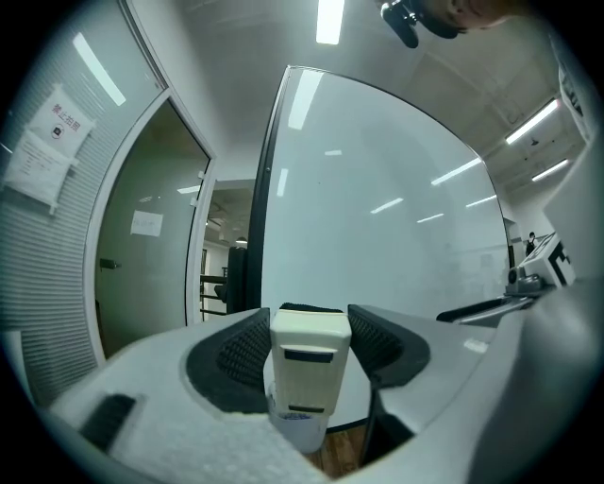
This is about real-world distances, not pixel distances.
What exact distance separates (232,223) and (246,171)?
7.267 feet

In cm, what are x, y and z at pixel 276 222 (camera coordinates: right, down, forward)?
(-3.5, -2.4, 18.2)

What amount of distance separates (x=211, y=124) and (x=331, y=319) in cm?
212.3

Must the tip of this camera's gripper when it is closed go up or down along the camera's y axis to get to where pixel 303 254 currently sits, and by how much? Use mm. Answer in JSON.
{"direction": "up", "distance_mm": 36}

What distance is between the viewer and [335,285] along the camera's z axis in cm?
18.0

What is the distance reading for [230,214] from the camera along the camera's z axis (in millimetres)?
3434

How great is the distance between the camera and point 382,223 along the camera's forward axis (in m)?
0.207

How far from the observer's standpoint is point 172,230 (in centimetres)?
104.4

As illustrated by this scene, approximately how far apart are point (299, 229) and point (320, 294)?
0.088 meters

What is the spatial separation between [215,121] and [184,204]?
1097 mm

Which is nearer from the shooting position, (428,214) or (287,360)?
(287,360)

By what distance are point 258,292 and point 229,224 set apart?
3845mm

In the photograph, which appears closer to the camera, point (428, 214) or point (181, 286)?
point (428, 214)

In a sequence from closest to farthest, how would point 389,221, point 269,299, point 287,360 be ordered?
point 287,360 → point 269,299 → point 389,221

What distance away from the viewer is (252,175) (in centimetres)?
161.0

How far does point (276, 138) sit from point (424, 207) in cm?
30.4

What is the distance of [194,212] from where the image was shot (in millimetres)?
1331

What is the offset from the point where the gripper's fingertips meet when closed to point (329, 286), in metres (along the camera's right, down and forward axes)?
(0.025, 0.006, 0.068)

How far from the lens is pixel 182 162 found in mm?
1044

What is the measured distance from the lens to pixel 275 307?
16.3cm

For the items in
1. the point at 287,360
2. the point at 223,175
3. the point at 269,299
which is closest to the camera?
the point at 287,360

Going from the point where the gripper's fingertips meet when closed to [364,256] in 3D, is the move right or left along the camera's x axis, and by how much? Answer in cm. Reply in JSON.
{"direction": "right", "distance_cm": 7.8}

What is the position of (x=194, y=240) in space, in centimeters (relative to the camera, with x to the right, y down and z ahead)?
(-114.9, -0.7, 128.2)

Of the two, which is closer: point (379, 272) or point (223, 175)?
point (379, 272)

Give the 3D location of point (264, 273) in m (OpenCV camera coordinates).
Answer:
(-0.048, 0.040, 0.168)

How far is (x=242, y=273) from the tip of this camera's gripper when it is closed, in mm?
95

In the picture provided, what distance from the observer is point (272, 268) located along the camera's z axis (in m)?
0.171
